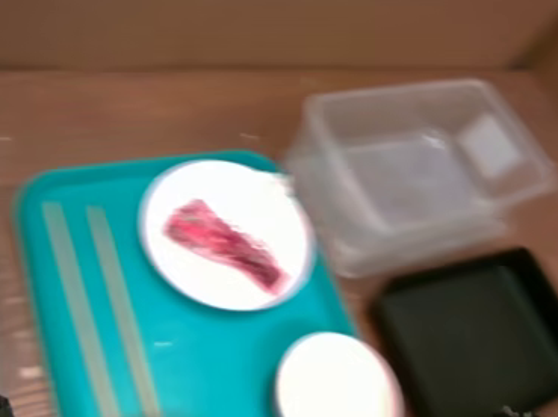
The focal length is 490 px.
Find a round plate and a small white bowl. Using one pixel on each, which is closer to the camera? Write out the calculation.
Round plate: at (242, 192), depth ~ 57.2 cm
Small white bowl: at (336, 386), depth ~ 48.3 cm
Comparison: 48.3 < 57.2
Answer: small white bowl
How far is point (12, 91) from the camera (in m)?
0.56
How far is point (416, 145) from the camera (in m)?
0.73
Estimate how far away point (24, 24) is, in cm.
52.8
